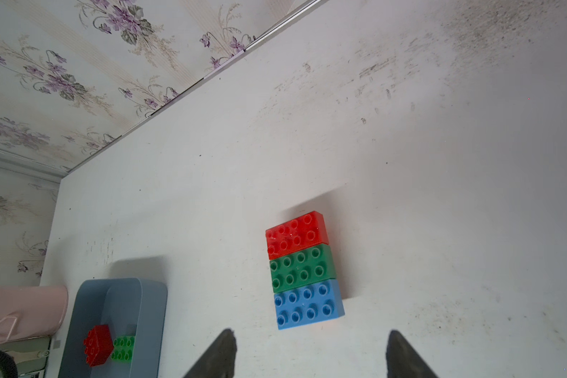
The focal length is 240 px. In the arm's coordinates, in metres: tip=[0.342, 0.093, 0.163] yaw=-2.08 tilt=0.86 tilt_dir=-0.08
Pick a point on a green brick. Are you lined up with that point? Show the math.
Green brick: pixel (304, 267)
Where the gripper would land if it went straight down: (378, 309)
Offset right in the picture ≈ -0.060 m
Offset up in the picture ≈ 0.035 m
Picture right, in the arm's axes = (cos(yaw), sin(yaw)) = (cos(-2.08), sin(-2.08)) = (-0.487, -0.873)
Picture up, in the arm's axes = (-sin(yaw), cos(yaw)) = (0.873, -0.487)
Move = offset right × picture right + offset up × picture up = -0.060 × (-0.487, -0.873) + 0.035 × (0.873, -0.487) = (0.060, 0.035) m
Goal = tip + move = (0.342, 0.093) + (0.060, 0.035) = (0.402, 0.128) m
Length of the move = √(0.060² + 0.035²) = 0.069 m
Lined up (within 0.02 m)? 0.069 ≥ 0.02, so no
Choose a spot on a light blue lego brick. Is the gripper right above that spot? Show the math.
Light blue lego brick: pixel (311, 303)
Where the gripper would land if it went straight down: (378, 309)
Offset right in the picture ≈ -0.052 m
Offset up in the picture ≈ 0.005 m
Picture right, in the arm's axes = (cos(yaw), sin(yaw)) = (cos(-2.08), sin(-2.08)) = (-0.487, -0.873)
Picture up, in the arm's axes = (-sin(yaw), cos(yaw)) = (0.873, -0.487)
Move = offset right × picture right + offset up × picture up = -0.052 × (-0.487, -0.873) + 0.005 × (0.873, -0.487) = (0.030, 0.043) m
Goal = tip + move = (0.342, 0.093) + (0.030, 0.043) = (0.372, 0.136) m
Length of the move = √(0.030² + 0.043²) = 0.052 m
Lined up (within 0.02 m)? 0.052 ≥ 0.02, so no
